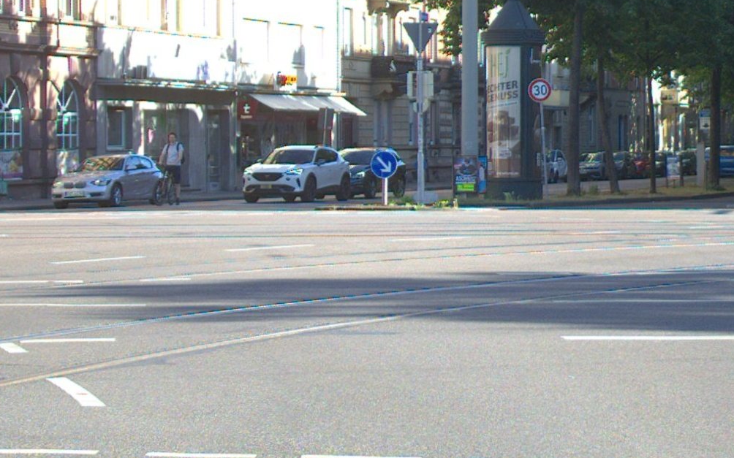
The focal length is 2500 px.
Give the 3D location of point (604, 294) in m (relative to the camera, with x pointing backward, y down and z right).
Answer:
(-20.91, 0.55, 1.98)

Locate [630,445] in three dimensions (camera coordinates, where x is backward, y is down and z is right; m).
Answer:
(-11.53, 0.99, 1.21)

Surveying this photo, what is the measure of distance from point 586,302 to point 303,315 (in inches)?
103

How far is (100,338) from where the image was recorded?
16.8 meters

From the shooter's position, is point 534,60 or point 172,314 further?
point 534,60

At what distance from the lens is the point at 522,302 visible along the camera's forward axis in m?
19.8

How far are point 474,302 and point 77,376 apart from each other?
19.6 feet

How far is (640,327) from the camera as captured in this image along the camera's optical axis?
17808 millimetres

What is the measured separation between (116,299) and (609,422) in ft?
27.6

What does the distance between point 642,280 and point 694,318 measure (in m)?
4.03

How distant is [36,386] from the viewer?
13.8 metres

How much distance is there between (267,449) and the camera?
11257mm

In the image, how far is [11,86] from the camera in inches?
2770

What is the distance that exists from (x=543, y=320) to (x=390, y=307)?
5.31 feet

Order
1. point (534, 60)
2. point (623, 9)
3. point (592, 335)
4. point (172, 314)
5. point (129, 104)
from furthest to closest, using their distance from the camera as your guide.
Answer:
point (129, 104)
point (623, 9)
point (534, 60)
point (172, 314)
point (592, 335)

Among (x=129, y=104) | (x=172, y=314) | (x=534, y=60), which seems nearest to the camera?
(x=172, y=314)

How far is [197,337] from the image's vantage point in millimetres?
16800

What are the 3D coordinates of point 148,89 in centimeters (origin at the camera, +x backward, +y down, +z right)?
(-7889, -436, -688)

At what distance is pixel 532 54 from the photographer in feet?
213

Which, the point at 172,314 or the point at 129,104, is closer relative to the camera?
the point at 172,314

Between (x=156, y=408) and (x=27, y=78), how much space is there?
5977 cm

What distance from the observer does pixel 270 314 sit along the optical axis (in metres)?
18.9
